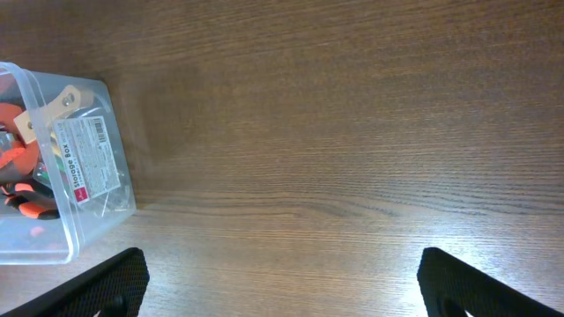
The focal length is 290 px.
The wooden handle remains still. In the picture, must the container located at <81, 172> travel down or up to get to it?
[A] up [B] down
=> A
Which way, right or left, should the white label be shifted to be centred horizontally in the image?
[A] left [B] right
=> B
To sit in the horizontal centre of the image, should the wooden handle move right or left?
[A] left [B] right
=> B
